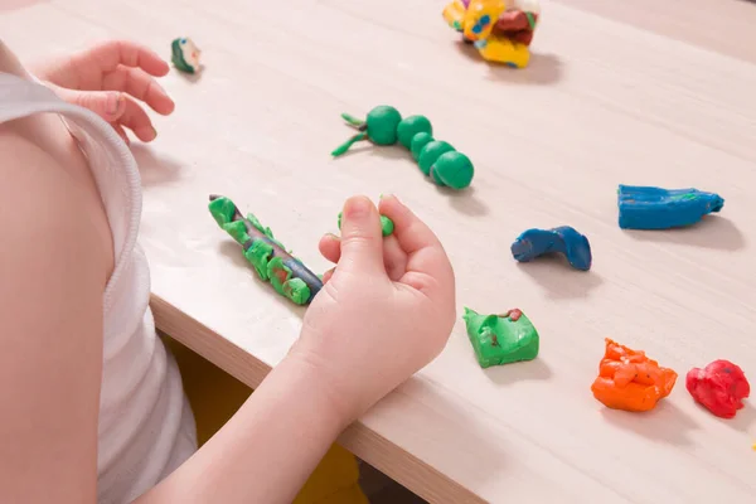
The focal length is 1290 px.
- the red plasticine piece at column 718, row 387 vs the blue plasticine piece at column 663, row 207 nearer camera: The red plasticine piece.
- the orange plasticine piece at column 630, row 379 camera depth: 517 millimetres.
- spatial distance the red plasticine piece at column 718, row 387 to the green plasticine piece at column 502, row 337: 90 millimetres.
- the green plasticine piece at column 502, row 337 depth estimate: 541 millimetres.
